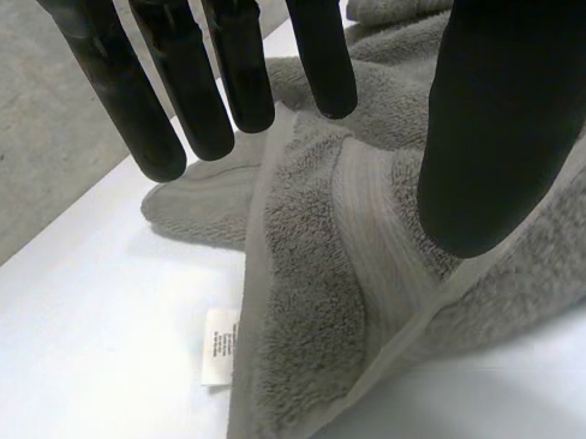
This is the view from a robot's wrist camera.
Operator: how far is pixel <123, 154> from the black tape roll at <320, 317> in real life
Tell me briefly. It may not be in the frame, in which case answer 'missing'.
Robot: missing
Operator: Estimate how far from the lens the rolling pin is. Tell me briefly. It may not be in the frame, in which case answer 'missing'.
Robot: missing
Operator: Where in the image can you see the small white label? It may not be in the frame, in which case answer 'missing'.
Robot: <221, 347>
